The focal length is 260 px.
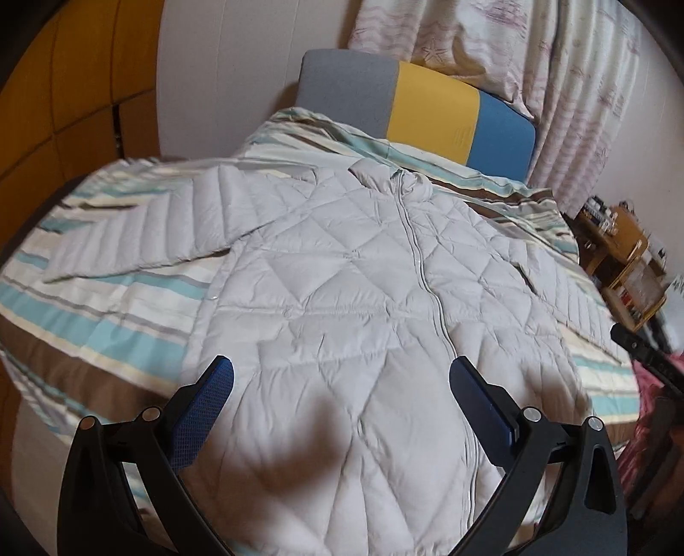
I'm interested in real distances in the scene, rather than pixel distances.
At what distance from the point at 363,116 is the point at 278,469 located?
1088 millimetres

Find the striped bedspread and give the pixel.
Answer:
[98,324]

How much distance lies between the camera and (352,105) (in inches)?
33.81

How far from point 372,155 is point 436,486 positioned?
0.902m

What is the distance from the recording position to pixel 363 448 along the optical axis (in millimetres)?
166

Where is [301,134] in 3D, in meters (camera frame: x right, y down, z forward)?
(-0.134, -0.487, 0.744)

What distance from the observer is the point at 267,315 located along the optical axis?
0.238 meters

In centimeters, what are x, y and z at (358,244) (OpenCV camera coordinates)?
(2.1, -5.3, 34.1)

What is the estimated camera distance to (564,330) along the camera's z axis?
35.9cm

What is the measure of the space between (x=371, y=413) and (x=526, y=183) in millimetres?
1441

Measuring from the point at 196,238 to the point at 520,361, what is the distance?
1.397 ft

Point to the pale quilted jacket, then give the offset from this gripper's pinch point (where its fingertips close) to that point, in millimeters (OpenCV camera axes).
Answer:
(354, 282), offset (14, -38, 159)

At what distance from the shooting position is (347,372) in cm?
21.0

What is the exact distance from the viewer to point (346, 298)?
27.1 cm

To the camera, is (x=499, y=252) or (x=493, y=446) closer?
(x=493, y=446)

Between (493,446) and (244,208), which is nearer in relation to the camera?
(493,446)

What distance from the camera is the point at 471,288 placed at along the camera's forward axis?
33.1cm

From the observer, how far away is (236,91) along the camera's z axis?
1.037 metres

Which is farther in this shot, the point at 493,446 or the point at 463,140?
the point at 463,140
